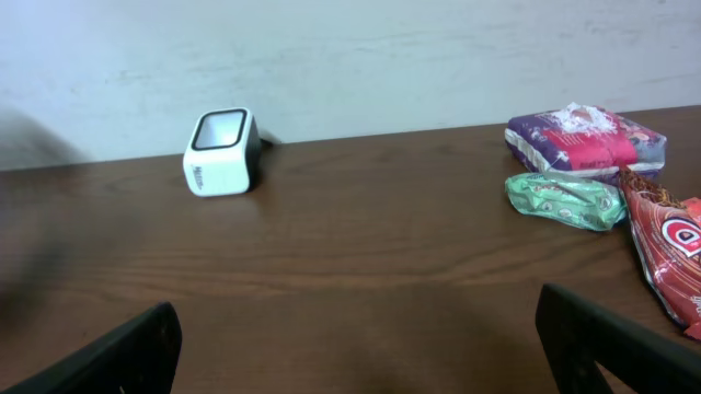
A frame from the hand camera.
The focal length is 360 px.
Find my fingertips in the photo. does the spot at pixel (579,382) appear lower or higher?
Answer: Lower
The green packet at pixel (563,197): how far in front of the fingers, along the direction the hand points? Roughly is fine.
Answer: 25 cm
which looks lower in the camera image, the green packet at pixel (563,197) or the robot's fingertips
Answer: The robot's fingertips
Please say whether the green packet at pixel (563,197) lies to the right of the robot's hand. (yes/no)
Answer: Yes
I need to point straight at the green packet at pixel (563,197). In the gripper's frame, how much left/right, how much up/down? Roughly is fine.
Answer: 22 cm right, then 8 cm down
